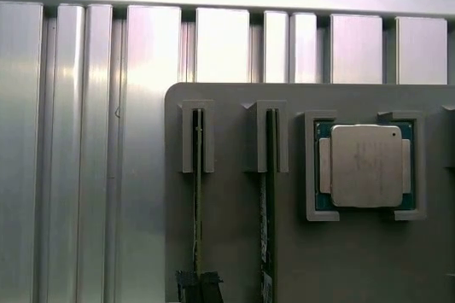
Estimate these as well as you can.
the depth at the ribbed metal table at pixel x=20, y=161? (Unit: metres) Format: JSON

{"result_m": 0.188}

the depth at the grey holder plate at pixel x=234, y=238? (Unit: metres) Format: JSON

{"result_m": 0.181}

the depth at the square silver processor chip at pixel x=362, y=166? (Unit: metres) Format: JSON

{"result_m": 0.172}

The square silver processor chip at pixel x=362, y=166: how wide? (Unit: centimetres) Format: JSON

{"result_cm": 3.8}

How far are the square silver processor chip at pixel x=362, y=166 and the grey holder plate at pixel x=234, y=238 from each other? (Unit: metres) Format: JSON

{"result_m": 0.076}

